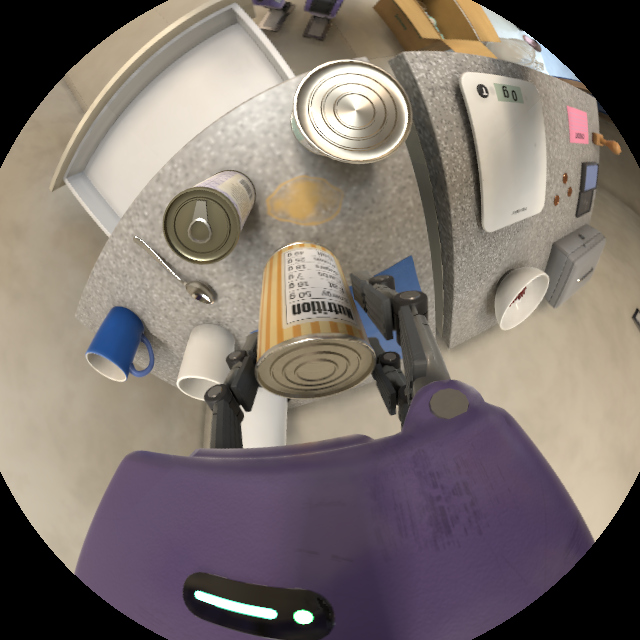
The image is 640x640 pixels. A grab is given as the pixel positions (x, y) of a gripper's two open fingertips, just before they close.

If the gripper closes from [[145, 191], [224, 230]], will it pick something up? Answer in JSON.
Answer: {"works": false, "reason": "finger_hits_object"}

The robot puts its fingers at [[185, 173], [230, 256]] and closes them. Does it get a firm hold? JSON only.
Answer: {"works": true}

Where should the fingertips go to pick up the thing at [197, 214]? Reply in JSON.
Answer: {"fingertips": [[177, 182], [246, 244]]}

